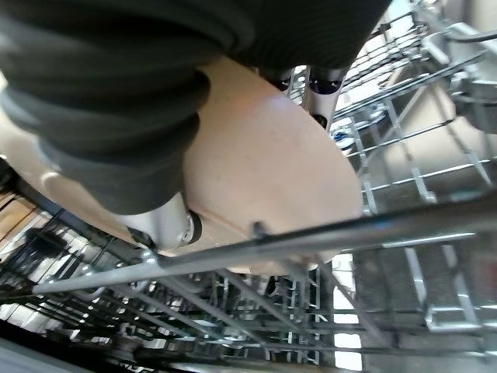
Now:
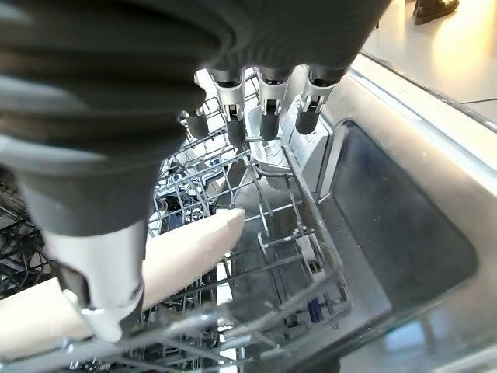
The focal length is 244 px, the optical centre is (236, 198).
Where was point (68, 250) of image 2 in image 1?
on the gripper
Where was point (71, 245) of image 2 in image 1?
on the gripper
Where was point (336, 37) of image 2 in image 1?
on the gripper
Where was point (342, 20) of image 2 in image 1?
on the gripper
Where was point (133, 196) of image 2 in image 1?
on the gripper
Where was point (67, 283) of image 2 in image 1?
on the gripper
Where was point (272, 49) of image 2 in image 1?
on the gripper
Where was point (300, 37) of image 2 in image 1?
on the gripper
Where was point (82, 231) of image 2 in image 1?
on the gripper
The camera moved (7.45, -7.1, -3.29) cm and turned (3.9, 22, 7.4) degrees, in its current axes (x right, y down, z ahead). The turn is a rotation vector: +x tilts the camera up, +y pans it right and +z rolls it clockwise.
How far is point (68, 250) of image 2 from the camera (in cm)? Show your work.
In image 1: it moves with the camera, so can't triangulate
Depth ≈ 6.5 cm
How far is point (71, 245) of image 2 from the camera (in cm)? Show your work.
In image 1: it moves with the camera, so can't triangulate
Depth ≈ 6.4 cm
